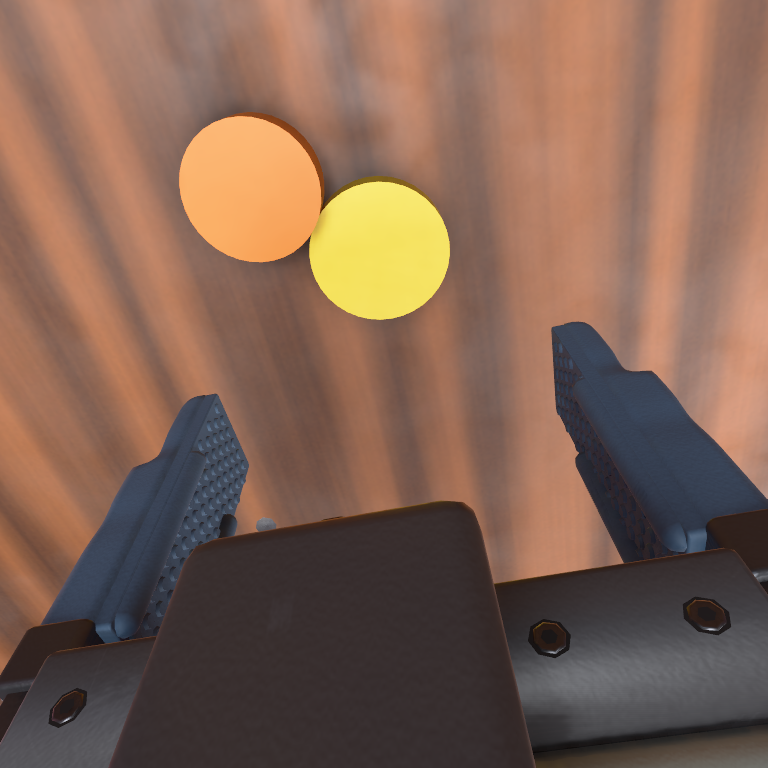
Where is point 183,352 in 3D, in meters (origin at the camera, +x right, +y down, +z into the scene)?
(-0.079, -0.012, 0.214)

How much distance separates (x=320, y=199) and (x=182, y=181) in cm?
4.3

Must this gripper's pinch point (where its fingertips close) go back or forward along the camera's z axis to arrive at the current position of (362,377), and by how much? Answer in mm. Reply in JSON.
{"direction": "forward", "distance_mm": 63}

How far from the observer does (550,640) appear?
62mm

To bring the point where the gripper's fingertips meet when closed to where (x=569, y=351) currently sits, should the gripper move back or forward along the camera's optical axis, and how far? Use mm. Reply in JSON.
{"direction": "back", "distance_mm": 25}

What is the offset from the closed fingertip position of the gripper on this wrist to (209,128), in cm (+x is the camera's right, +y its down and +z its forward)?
(-5.3, -8.0, 0.1)

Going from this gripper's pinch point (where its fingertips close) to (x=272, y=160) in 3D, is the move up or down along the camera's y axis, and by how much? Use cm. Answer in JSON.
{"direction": "up", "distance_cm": 7.3}

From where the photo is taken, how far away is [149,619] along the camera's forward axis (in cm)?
10.2

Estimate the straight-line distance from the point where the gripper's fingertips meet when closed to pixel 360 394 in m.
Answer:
0.068

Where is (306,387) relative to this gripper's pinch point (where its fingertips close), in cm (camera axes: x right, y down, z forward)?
(-3.4, -0.3, 6.5)

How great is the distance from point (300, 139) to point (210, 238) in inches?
1.69

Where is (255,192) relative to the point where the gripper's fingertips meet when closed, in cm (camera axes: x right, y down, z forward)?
(-4.2, -6.5, 1.1)

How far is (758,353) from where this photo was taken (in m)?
0.220

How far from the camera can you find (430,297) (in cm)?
19.3

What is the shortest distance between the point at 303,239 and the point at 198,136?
42mm

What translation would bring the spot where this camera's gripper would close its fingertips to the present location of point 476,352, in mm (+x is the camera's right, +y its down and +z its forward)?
(36, -17, 58)

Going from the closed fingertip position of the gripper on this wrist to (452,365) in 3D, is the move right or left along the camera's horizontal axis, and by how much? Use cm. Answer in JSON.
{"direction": "right", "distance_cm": 2.6}

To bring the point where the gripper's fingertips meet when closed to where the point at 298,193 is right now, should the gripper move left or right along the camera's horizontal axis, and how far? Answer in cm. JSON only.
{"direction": "left", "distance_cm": 2.8}

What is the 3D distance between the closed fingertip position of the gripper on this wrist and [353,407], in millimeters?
72

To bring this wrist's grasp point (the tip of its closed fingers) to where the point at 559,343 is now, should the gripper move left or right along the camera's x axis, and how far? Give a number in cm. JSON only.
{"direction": "right", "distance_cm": 4.4}
